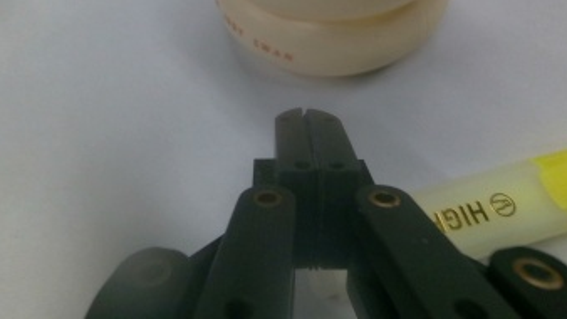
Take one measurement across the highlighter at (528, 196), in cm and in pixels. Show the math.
True size: about 2.4 cm
Endpoints: (519, 163), (540, 239)
Size in pixels = sqrt((540 - 519)^2 + (239 - 163)^2) = 79 px
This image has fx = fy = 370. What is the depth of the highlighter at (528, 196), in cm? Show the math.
Distance = focal length * true size / size in pixels = 370 * 2.4 / 79 = 11.2 cm
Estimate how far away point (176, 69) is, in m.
0.166
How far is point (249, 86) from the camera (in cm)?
15.8
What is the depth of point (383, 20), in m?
0.126
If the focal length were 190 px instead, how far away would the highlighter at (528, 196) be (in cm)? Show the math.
Distance = focal length * true size / size in pixels = 190 * 2.4 / 79 = 5.8 cm
